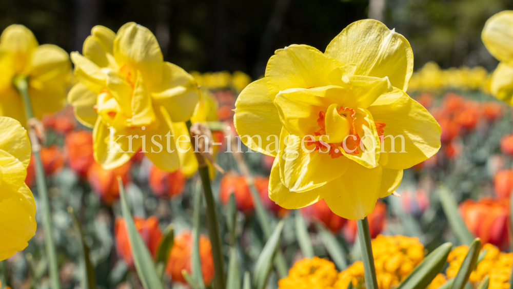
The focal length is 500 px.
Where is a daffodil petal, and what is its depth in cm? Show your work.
Position in the image: (374, 52)
Edge pixels: (337, 35), (412, 68)
Span in pixels = sqrt((412 - 337)^2 + (68 - 35)^2) = 82 px
Physical span: about 3.7 cm
Depth = focal length * physical span / span in pixels = 500 * 3.7 / 82 = 22.6 cm
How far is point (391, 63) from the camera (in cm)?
22.4
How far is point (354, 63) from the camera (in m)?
0.227
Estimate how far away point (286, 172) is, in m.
0.220
